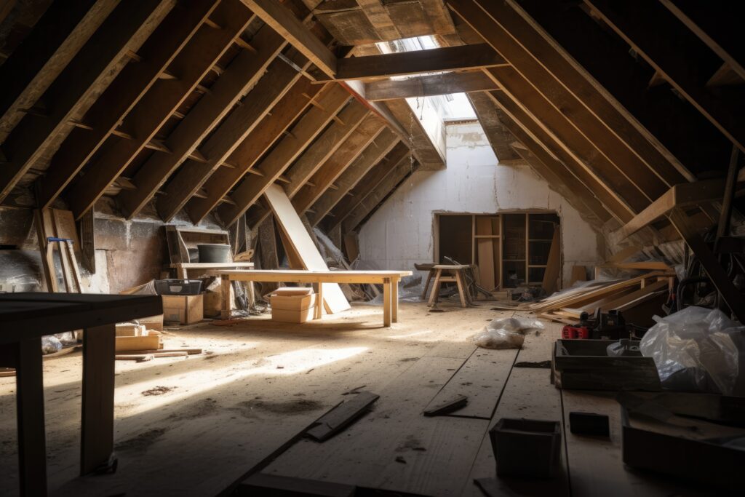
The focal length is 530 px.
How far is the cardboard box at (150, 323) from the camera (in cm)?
542.6
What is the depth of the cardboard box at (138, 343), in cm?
434.8
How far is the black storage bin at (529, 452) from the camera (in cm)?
179.3
